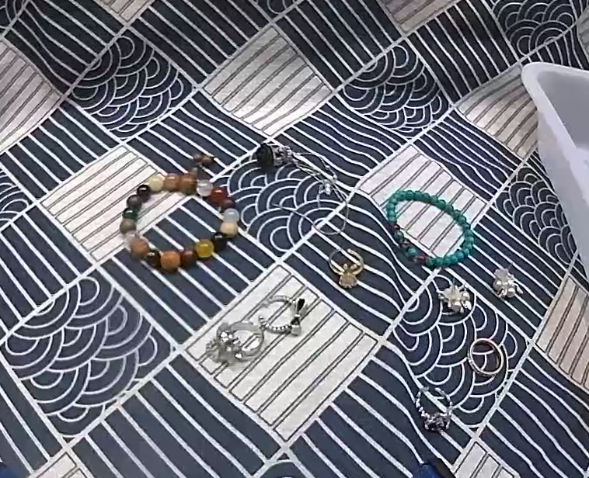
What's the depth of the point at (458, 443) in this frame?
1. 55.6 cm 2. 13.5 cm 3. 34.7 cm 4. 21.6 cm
4. 21.6 cm
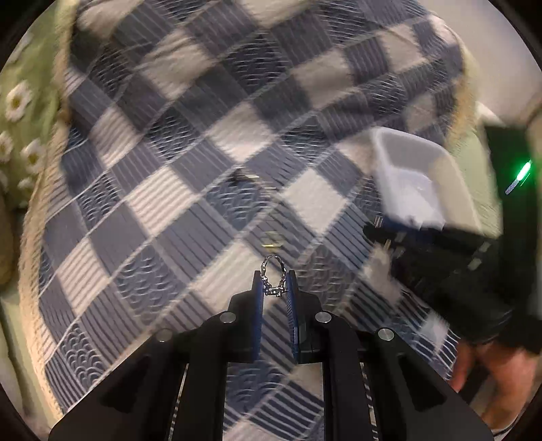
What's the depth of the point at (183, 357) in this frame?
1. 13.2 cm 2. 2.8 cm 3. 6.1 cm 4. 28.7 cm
3. 6.1 cm
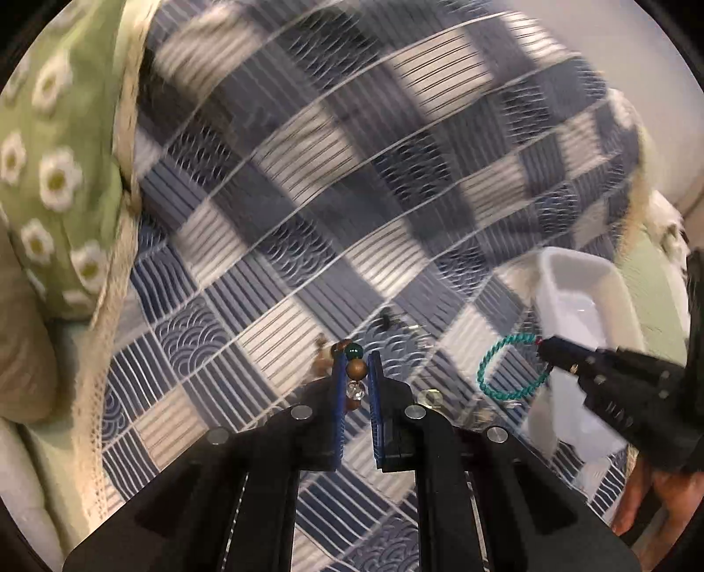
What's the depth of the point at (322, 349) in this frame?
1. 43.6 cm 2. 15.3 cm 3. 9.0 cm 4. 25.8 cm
4. 25.8 cm
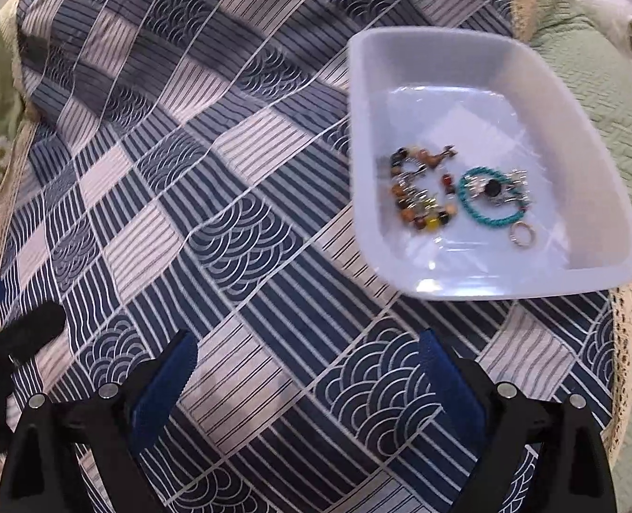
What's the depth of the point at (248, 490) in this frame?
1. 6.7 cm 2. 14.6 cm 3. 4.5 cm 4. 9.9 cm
2. 14.6 cm
